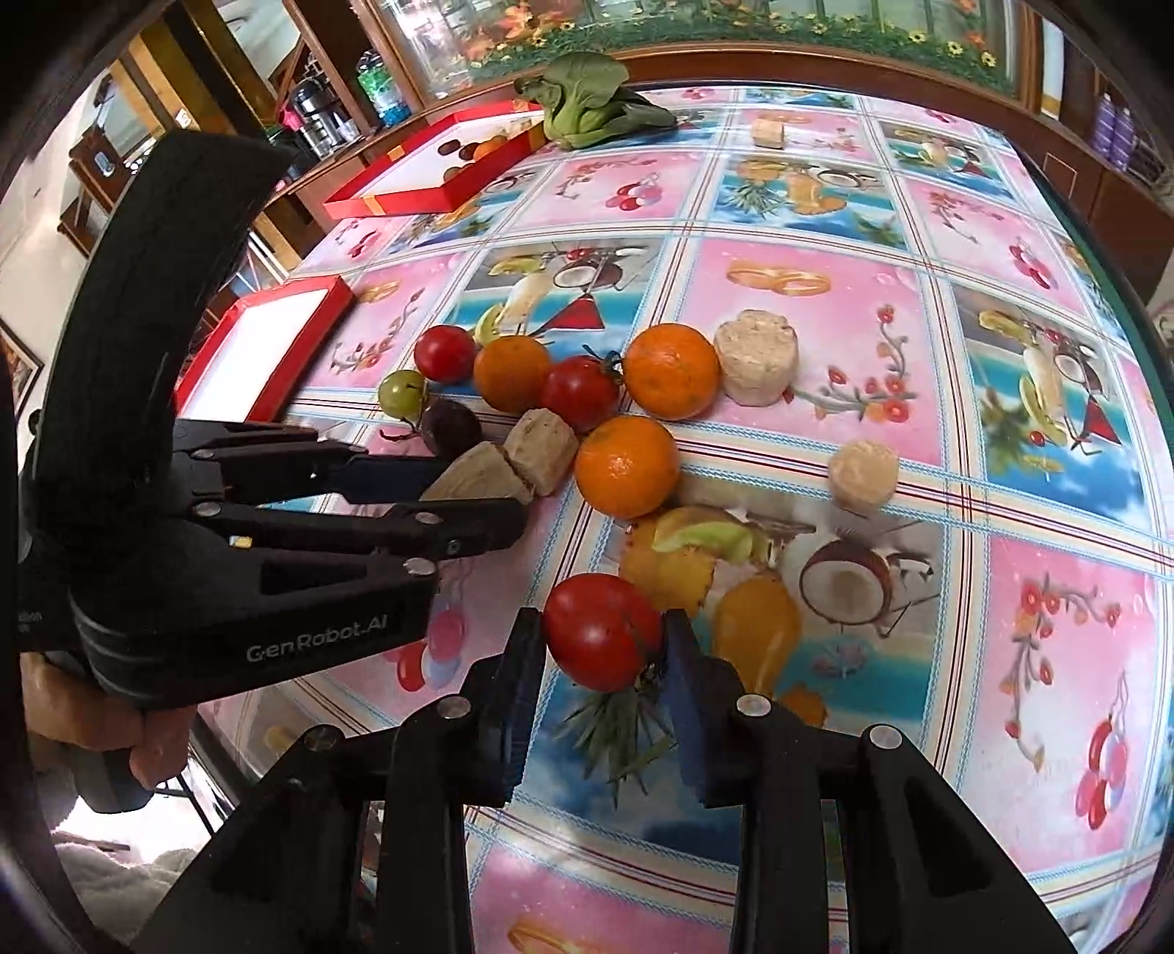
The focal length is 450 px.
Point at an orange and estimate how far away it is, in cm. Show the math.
Pixel: (629, 461)
Edges: (574, 467), (679, 467)
Size in pixels = 679 - 574 = 105 px
True size ≈ 3.4 cm
Distance from the camera = focal length × true size / size in pixels = 450 × 3.4 / 105 = 14.6 cm
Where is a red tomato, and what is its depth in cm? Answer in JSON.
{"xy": [601, 627], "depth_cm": 10.4}
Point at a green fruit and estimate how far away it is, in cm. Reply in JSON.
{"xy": [401, 392], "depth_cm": 19.9}
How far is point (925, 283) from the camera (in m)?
0.173
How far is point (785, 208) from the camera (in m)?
0.221
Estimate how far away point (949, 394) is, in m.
0.147
